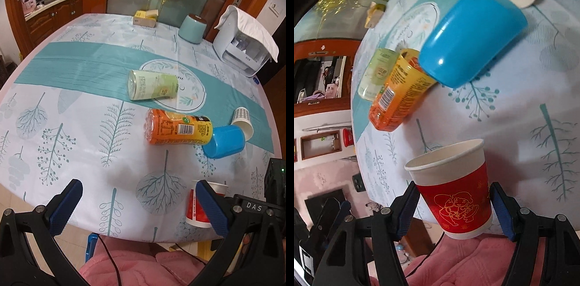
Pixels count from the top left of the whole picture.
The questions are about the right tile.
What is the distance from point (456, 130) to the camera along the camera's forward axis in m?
0.163

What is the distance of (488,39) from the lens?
8.7cm

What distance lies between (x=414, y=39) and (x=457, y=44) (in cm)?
17.4

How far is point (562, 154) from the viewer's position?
81 mm

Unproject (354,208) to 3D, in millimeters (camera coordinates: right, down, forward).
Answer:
(-1318, 965, 1635)

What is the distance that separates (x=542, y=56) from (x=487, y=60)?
2.32 inches

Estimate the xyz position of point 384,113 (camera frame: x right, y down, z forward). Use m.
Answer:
(-0.078, -0.044, 0.187)

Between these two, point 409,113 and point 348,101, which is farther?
point 348,101

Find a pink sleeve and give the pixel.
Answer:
(466, 261)

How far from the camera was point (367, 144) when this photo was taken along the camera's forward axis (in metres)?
0.417

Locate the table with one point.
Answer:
(559, 92)

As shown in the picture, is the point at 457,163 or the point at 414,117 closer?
the point at 457,163

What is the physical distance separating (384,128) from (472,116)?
0.474 ft

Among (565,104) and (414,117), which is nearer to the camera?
(565,104)

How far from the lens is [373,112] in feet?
0.627

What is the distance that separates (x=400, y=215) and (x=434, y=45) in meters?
0.139

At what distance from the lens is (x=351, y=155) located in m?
1.707

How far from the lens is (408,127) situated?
0.232m

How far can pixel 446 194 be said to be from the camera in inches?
3.34
